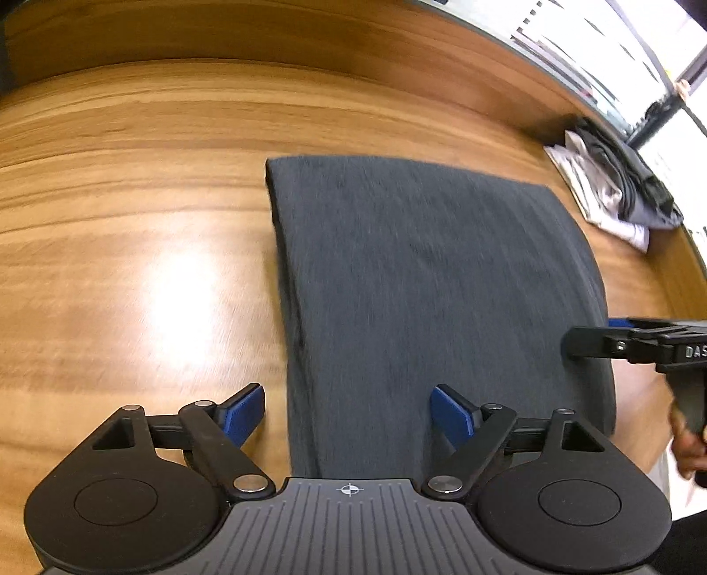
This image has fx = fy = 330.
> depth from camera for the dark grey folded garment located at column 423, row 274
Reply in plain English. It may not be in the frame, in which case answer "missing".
Looking through the camera, the dark grey folded garment located at column 423, row 274 is about 0.151 m away.
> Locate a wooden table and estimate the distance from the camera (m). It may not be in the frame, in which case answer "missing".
column 132, row 221, 0.189 m
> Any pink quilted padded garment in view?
Nope.
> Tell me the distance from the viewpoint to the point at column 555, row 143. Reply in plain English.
Measured from the camera, the point at column 555, row 143 is 0.515 m away.
